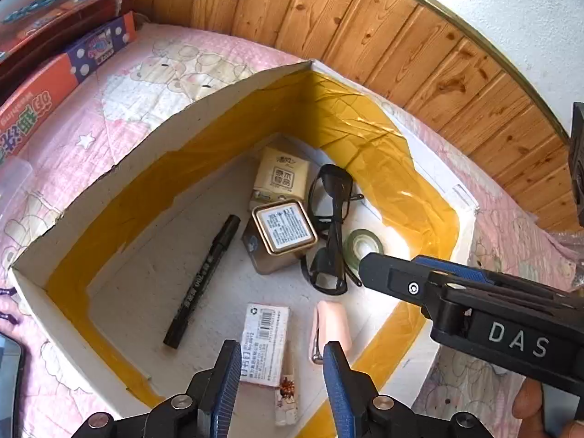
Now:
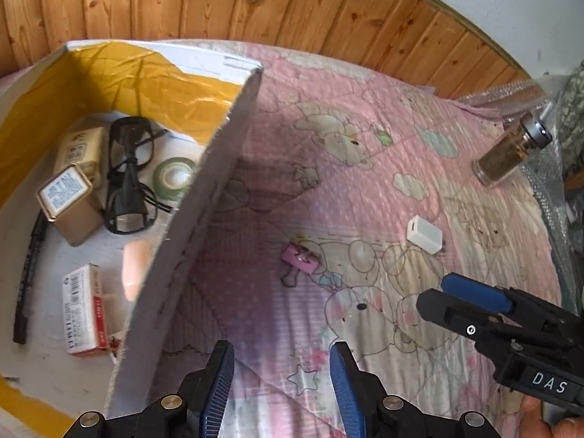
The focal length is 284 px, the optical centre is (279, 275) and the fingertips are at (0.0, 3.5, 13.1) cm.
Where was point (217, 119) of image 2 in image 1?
[414, 218]
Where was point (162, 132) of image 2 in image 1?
[358, 196]
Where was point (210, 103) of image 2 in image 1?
[419, 204]
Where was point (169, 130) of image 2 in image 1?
[364, 198]
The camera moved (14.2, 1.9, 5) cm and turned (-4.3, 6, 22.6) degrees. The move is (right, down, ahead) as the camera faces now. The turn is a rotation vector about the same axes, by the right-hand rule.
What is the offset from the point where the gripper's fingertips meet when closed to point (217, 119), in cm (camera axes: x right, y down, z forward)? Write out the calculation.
Match in image 1: (414, 218)
Lens distortion: too large to triangulate
Estimated depth ≈ 24.1 cm
Right of the camera ≈ -6.1 cm
Down from the camera ≈ -15.2 cm
From the fingertips = (right, down, depth) - fingertips = (-6.1, -15.2, 24.1) - (0.0, 3.5, 13.1) = (-6.1, -18.7, 11.0) cm
Between the fingers? no
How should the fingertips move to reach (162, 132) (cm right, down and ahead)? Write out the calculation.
Match in image 1: (358, 196)
Lens distortion: too large to triangulate
Estimated depth ≈ 26.3 cm
Right of the camera ≈ -12.8 cm
Down from the camera ≈ -15.6 cm
From the fingertips = (right, down, depth) - fingertips = (-12.8, -15.6, 26.3) - (0.0, 3.5, 13.1) = (-12.8, -19.1, 13.2) cm
Between the fingers? no
